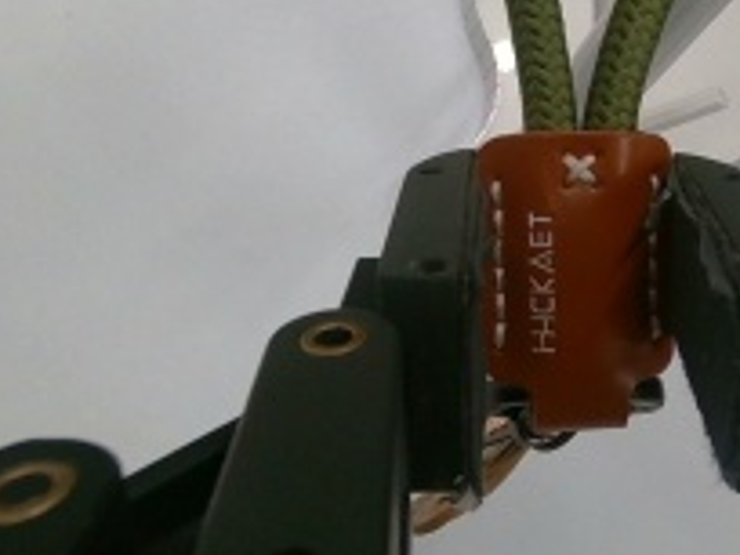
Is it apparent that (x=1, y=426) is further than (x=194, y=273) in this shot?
No

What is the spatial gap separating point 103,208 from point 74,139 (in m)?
0.027

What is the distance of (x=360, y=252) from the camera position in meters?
0.300

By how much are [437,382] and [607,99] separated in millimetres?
50

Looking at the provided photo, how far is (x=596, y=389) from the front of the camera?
0.100m

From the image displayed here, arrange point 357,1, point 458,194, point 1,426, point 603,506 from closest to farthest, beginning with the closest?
1. point 458,194
2. point 1,426
3. point 603,506
4. point 357,1

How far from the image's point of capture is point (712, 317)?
0.268ft

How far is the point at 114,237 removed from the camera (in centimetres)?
28.8

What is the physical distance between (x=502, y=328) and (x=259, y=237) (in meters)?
0.203

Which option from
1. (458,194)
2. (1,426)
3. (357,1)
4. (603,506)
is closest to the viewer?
(458,194)

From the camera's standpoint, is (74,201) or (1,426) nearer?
(1,426)

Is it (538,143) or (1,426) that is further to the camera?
(1,426)

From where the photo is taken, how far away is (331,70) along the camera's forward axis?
1.044 feet

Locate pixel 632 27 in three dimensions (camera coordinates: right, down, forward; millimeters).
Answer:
(36, -34, 102)

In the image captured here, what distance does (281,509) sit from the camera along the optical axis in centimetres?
5.9

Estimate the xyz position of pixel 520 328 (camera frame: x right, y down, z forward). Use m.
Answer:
(0.020, 0.007, 0.101)

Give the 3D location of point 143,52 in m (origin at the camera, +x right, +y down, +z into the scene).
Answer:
(-0.082, -0.084, 0.308)

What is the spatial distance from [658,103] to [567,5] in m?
0.062

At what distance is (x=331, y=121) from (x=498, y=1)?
95 mm

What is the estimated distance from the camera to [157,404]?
27.5cm

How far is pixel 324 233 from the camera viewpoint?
30.0cm

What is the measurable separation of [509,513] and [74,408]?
0.148m

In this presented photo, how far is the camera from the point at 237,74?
0.312m
